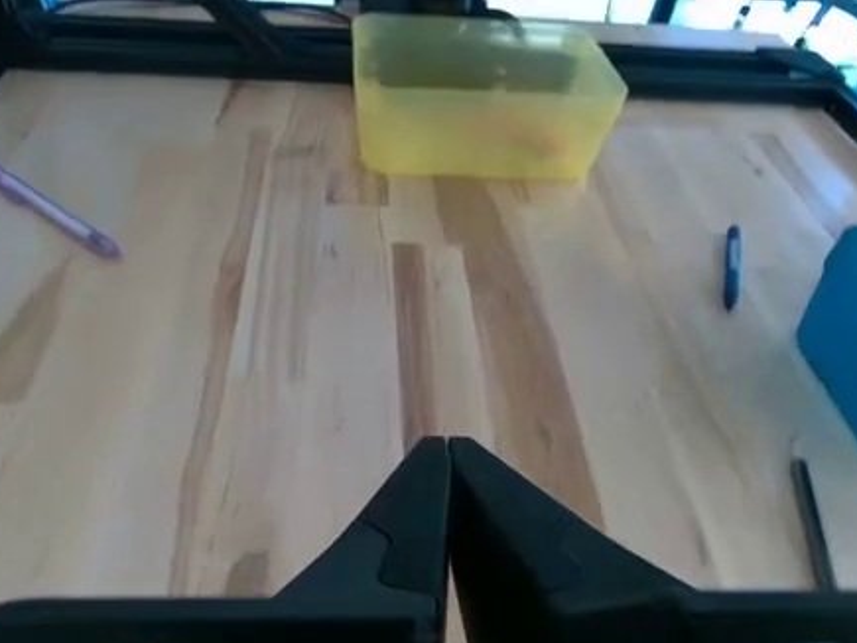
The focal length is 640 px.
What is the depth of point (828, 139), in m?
0.541
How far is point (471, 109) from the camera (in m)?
0.418
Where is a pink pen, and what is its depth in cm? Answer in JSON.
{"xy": [0, 182], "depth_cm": 41.3}
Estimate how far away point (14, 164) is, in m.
0.434
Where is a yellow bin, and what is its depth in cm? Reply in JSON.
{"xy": [487, 95], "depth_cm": 41.2}
